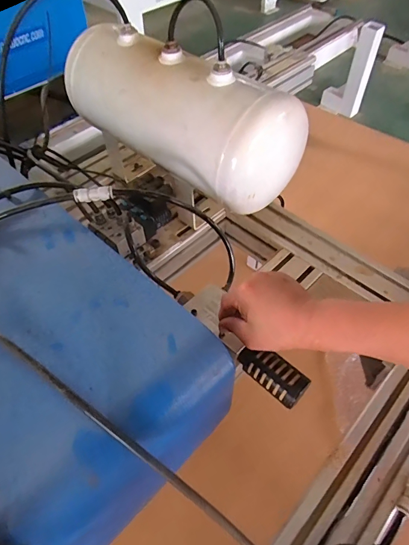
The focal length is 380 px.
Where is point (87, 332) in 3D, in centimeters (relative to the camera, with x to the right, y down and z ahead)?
(-10.5, 5.3, 34.2)

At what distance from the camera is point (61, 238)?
414mm

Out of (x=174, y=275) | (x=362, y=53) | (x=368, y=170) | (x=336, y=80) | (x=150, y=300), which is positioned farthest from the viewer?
(x=336, y=80)

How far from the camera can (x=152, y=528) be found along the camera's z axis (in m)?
0.49

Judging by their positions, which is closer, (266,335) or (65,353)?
(65,353)

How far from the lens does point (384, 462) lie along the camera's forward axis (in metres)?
0.41

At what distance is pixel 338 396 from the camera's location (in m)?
0.69

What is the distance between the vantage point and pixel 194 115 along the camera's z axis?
491 mm

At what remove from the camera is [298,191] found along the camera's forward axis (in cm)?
114.5

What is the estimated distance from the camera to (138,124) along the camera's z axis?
1.782ft

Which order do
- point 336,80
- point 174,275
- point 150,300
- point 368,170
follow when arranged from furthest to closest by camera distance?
point 336,80 > point 368,170 > point 174,275 > point 150,300

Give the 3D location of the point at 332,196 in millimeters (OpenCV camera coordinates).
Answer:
(377, -225, 1123)

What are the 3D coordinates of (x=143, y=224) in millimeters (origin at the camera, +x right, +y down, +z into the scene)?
(-90, -70, 562)

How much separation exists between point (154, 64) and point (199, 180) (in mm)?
182

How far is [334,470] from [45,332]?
0.33 m

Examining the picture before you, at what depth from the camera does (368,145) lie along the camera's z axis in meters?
1.10

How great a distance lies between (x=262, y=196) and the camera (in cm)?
51.7

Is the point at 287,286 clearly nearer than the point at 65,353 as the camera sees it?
No

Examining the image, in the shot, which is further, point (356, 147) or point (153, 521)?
point (356, 147)

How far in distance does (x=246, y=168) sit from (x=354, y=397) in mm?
470

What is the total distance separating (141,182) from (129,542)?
1.592 feet

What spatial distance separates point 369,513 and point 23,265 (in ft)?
1.42

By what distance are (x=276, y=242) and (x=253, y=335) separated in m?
0.27
